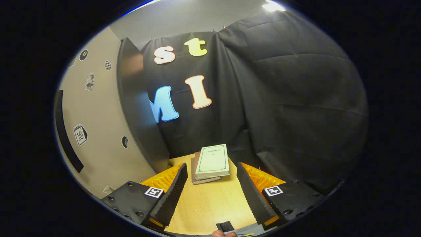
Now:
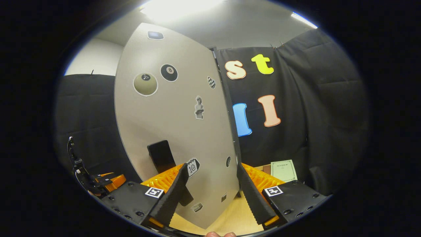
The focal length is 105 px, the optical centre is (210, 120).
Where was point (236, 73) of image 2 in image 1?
[164, 58]
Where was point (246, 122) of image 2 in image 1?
[171, 106]
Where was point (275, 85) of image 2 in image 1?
[207, 66]
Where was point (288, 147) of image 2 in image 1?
[225, 130]
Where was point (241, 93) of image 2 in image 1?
[166, 76]
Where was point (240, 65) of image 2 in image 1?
[171, 50]
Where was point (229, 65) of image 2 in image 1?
[158, 51]
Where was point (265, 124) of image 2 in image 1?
[194, 106]
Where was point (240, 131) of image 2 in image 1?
[165, 115]
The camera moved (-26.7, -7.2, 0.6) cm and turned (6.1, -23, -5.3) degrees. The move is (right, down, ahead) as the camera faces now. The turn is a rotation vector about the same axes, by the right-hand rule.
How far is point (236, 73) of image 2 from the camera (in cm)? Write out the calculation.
In image 1: (164, 58)
Lens distortion: too large to triangulate
Depth by eye ≈ 85.3 cm
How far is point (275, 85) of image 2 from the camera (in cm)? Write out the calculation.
In image 1: (207, 66)
Lens distortion: too large to triangulate
Depth by eye ≈ 80.1 cm
